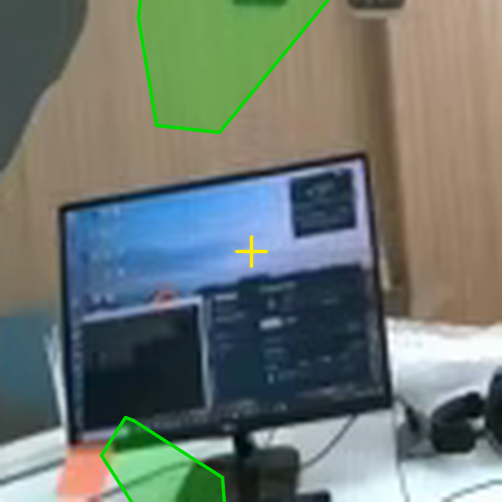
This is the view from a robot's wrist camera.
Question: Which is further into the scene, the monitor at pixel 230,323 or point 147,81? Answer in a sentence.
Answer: It would be point 147,81.

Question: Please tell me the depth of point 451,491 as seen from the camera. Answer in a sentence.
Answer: It's about 3.0 ft away.

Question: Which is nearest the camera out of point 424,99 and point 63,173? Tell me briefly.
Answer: Should be point 424,99.

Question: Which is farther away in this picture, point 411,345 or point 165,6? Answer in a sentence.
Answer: Point 165,6 is further away.

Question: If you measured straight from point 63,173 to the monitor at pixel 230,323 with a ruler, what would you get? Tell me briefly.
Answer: 6.4 ft

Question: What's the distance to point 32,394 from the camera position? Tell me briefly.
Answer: 8.1 ft.

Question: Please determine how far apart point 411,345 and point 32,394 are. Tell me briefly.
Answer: Close to 5.9 ft.

